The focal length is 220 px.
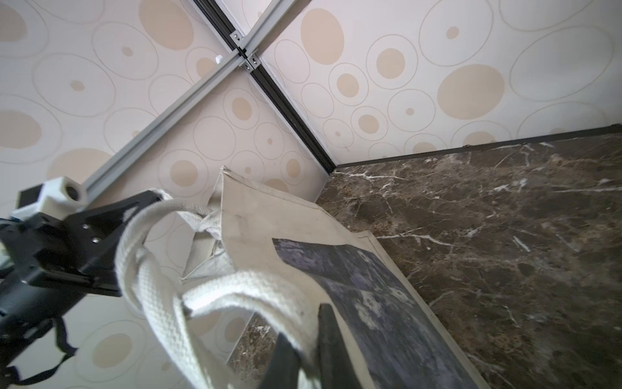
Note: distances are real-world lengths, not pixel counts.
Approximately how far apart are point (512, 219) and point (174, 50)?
730 mm

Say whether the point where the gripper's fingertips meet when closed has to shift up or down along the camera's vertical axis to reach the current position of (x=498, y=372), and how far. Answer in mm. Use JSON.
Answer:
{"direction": "down", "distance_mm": 139}

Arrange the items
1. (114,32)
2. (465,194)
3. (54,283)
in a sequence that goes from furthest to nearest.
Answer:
(114,32) → (465,194) → (54,283)

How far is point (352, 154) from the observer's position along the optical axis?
0.70 meters

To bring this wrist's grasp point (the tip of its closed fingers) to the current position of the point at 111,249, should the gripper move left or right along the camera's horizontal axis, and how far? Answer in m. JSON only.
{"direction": "left", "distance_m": 0.194}

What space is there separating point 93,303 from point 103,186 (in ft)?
0.68

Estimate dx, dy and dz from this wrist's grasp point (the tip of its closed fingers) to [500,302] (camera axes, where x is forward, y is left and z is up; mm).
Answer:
(184, -244, -81)

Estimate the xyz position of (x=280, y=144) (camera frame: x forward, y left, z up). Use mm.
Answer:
(685, 95, 142)

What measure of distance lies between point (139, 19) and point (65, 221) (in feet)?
1.50

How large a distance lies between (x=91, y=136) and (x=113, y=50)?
0.554ft

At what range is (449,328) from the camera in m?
0.29

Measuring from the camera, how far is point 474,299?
297 mm

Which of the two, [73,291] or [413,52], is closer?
[73,291]

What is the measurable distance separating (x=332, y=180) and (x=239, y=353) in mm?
495

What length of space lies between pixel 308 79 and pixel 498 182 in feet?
1.53

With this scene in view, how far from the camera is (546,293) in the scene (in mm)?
258

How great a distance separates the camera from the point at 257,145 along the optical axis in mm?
631

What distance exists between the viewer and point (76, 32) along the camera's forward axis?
0.40 m

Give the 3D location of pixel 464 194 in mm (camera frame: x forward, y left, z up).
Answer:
(397, -281, -4)

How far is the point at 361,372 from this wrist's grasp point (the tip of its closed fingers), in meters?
0.11

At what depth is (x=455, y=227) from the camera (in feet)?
1.22

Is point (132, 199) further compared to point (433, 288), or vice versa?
point (433, 288)

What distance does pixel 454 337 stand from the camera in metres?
0.28

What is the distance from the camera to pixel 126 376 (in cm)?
44.1

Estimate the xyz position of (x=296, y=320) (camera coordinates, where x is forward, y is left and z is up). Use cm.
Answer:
(8.0, 0.5, -4.4)

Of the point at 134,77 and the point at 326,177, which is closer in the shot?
the point at 134,77

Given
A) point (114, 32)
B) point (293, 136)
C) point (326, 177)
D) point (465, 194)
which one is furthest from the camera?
point (326, 177)
